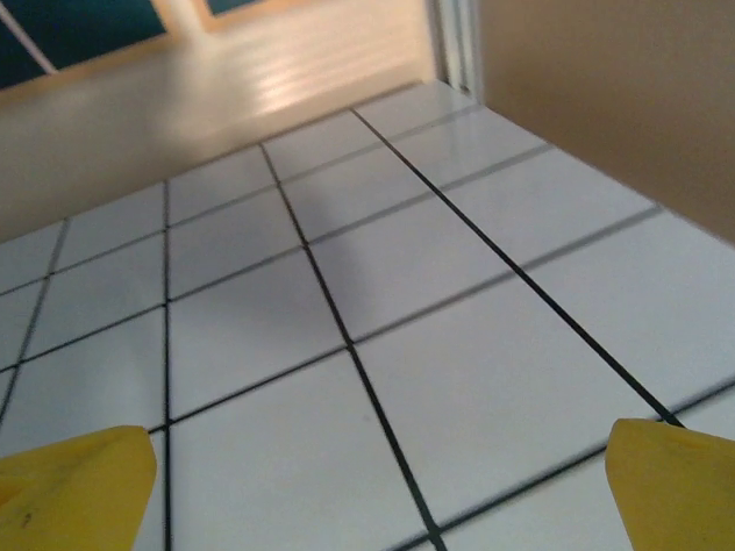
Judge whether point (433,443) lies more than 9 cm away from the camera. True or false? True
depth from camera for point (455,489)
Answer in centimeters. Its depth is about 17.4 cm.
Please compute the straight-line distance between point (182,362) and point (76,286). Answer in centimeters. Somewhere around 14.9 cm.
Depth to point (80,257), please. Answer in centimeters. The depth is 37.7 cm.
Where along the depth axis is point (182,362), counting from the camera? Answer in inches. It's about 10.2 in away.
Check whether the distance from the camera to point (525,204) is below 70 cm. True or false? True
